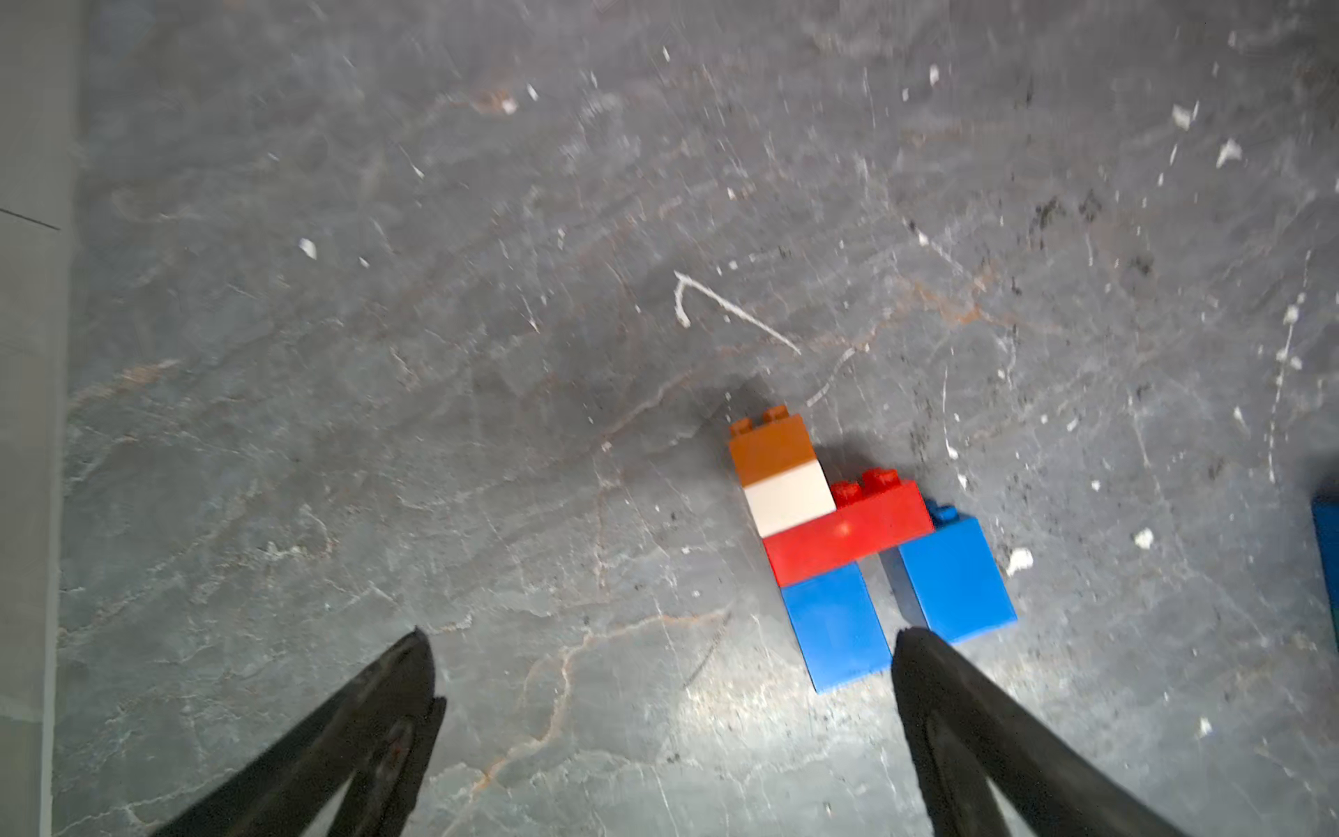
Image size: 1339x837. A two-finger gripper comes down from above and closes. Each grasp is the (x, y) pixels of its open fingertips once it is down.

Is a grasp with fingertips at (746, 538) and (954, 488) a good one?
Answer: Yes

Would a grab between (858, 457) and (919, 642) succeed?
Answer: Yes

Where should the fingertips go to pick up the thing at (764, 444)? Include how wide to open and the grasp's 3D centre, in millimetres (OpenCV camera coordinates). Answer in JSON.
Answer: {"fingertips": [[744, 552], [944, 476]], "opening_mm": 90, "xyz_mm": [75, 45, 203]}

